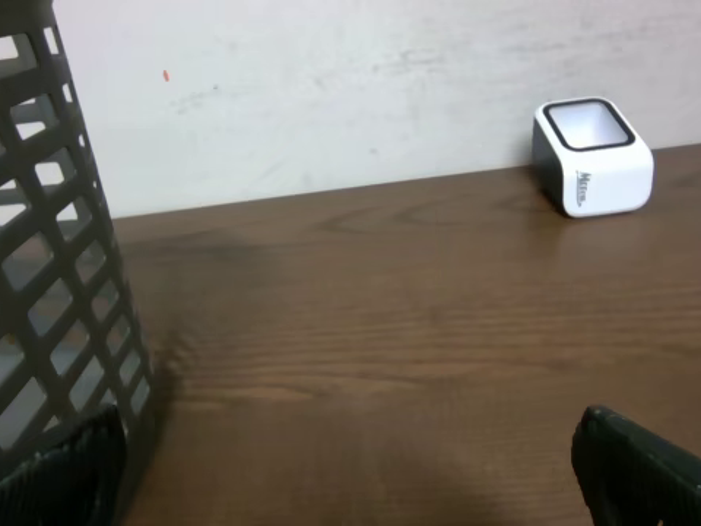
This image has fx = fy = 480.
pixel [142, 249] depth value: 54.9 cm
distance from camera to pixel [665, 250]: 41.8 cm
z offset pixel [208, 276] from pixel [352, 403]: 16.1 cm
